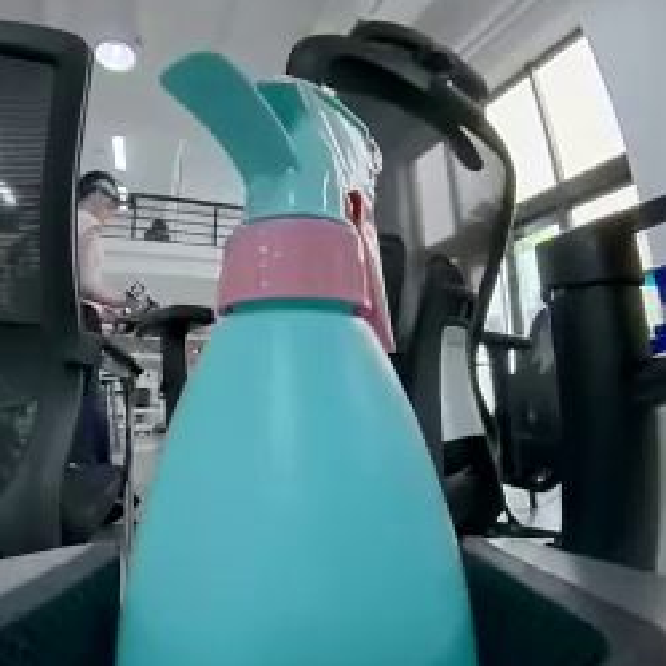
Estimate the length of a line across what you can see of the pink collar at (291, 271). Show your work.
True span ≈ 3.2 cm
Edges: (222, 257), (372, 288)
Apparent span = √((372 - 222)² + (288 - 257)²) = 153 px
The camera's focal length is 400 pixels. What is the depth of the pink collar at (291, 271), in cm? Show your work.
Depth = focal length × true span / apparent span = 400 × 3.2 / 153 = 8.4 cm
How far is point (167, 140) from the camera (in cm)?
542.1
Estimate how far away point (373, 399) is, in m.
0.074
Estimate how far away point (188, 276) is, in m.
5.797
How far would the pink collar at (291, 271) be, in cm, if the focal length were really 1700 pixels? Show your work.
Depth = focal length × true span / apparent span = 1700 × 3.2 / 153 = 35.6 cm
